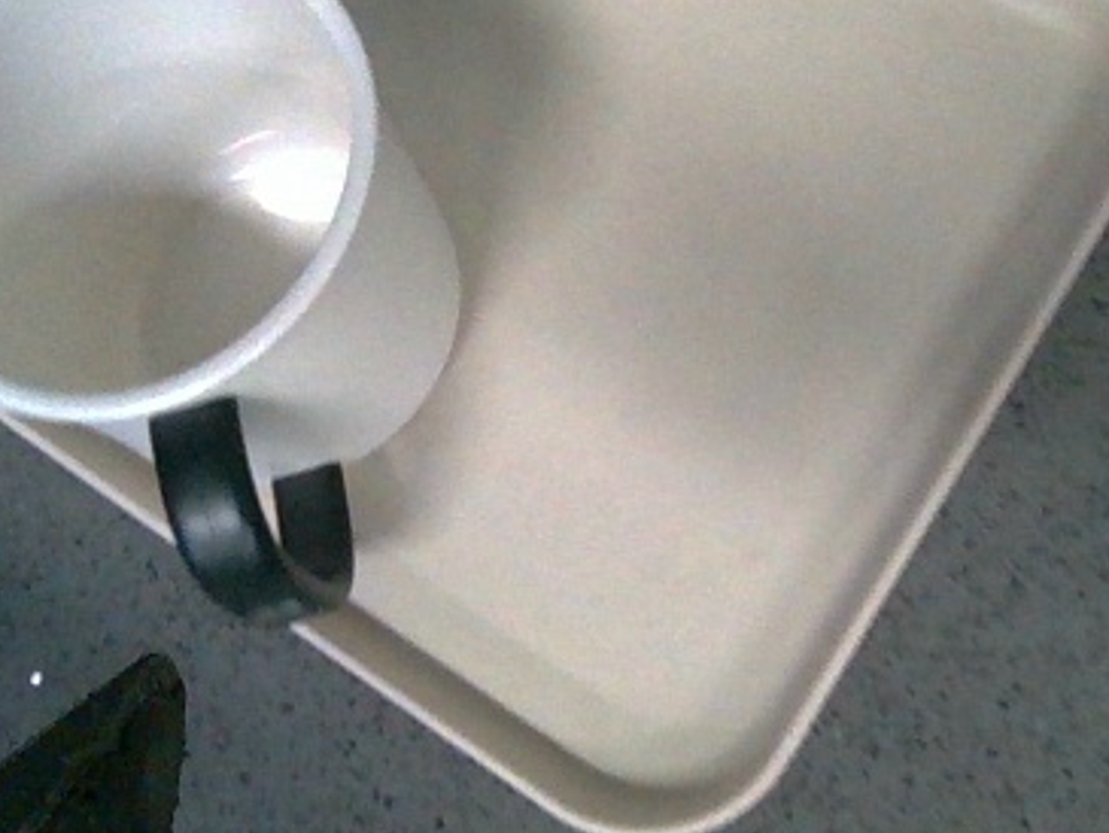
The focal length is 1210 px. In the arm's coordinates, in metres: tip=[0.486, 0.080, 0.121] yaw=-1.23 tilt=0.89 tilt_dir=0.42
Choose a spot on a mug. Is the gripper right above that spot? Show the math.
Mug: pixel (156, 235)
Where the gripper would land: (686, 810)
Offset right in the picture ≈ -0.127 m
Offset up in the picture ≈ 0.132 m
Picture right, in the arm's axes = (cos(yaw), sin(yaw)) = (cos(-1.23), sin(-1.23)) = (0.334, -0.942)
Picture up, in the arm's axes = (-sin(yaw), cos(yaw)) = (0.942, 0.334)
Move = offset right × picture right + offset up × picture up = -0.127 × (0.334, -0.942) + 0.132 × (0.942, 0.334) = (0.082, 0.164) m
New position = tip + move = (0.486, 0.080) + (0.082, 0.164) = (0.568, 0.244) m
Length of the move = √(0.082² + 0.164²) = 0.183 m
Lined up (within 0.02 m)? 0.183 ≥ 0.02, so no
